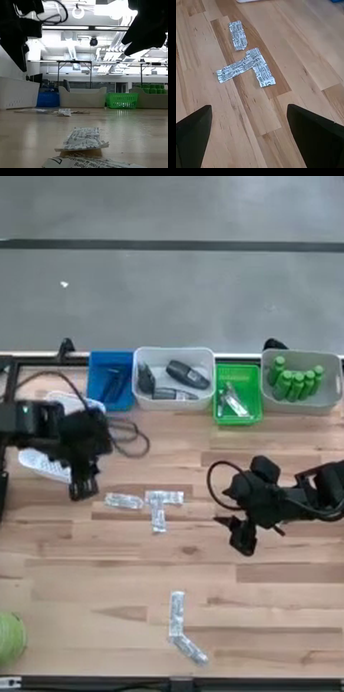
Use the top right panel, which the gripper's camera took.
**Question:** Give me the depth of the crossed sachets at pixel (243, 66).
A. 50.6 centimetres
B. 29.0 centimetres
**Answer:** B.

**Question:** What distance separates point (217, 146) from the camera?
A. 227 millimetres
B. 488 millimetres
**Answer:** A.

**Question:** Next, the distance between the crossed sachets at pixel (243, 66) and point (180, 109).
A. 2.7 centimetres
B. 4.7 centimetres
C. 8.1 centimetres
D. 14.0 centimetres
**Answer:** D.

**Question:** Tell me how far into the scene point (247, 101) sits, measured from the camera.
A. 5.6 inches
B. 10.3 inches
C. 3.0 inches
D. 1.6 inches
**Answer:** B.

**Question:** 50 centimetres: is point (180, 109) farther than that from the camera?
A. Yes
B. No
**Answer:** B.

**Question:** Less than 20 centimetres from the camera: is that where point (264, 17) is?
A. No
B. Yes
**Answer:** A.

